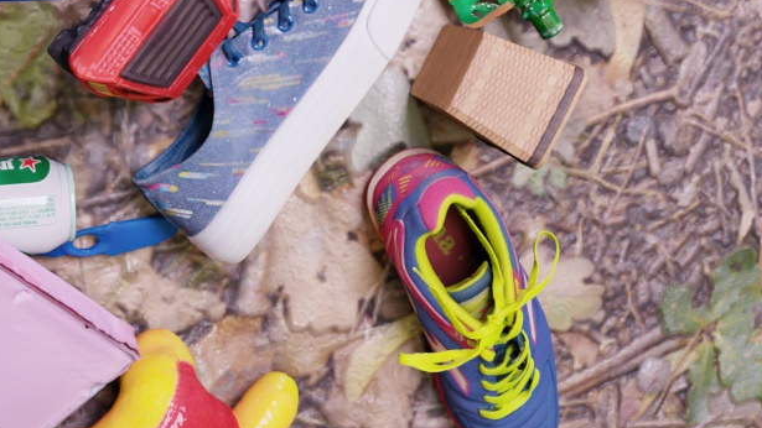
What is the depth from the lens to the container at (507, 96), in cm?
66.5
